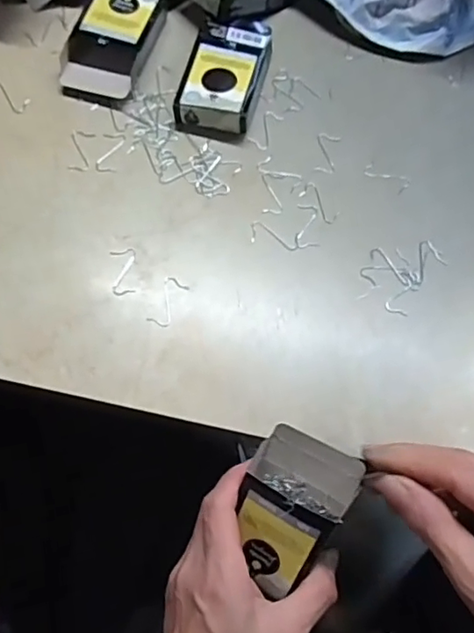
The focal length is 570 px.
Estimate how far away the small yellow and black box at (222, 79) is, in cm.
43.5
